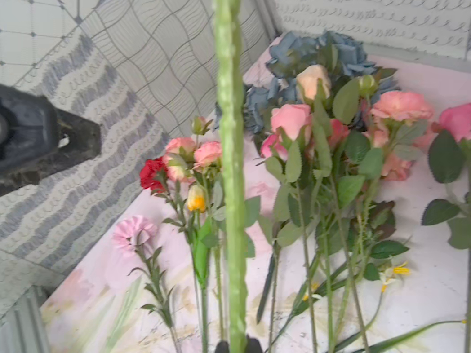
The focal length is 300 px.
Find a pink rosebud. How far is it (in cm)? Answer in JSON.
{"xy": [292, 117], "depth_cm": 39.3}
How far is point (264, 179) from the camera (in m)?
0.481
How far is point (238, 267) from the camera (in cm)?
7.4
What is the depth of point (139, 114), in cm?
59.3
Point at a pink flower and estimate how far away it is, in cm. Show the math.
Position in the image: (457, 119)
Edge pixels: (465, 139), (466, 104)
Size in pixels = sqrt((466 - 465)^2 + (139 - 104)^2) = 35 px
Physical size ≈ 3.9 cm
Depth = focal length * physical size / size in pixels = 300 * 3.9 / 35 = 33.4 cm
